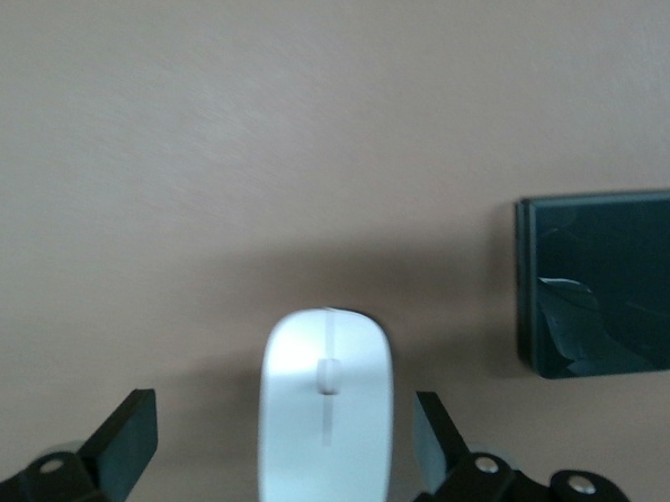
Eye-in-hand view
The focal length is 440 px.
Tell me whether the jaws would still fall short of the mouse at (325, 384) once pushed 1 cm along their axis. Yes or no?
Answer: Yes
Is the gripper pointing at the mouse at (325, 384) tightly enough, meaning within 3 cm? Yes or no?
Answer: Yes
